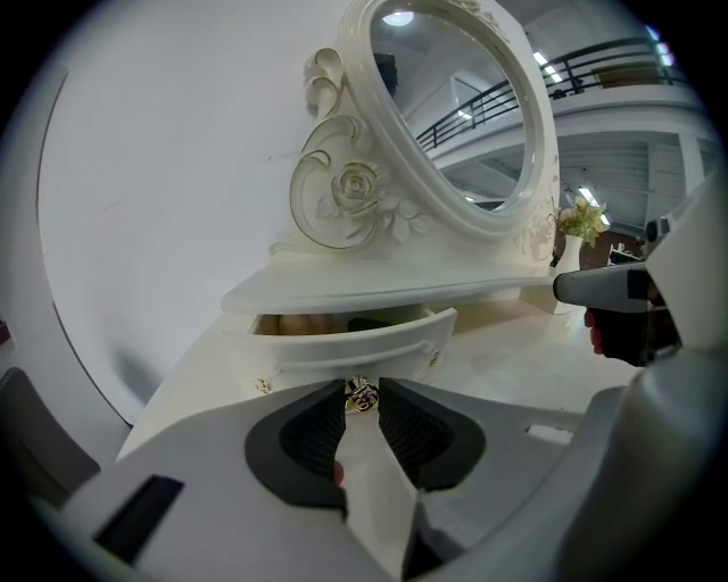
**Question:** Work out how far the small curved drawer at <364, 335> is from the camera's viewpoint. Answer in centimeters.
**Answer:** 10.3 centimetres

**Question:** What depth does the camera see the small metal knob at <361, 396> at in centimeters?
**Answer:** 10.0 centimetres

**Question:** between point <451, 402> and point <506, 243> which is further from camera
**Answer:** Point <506, 243>

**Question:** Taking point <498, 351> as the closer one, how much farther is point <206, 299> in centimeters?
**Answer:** 4.0 centimetres

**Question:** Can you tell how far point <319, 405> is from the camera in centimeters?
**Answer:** 7.2 centimetres

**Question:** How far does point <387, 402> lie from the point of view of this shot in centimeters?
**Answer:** 9.2 centimetres

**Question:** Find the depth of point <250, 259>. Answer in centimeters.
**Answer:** 23.5 centimetres

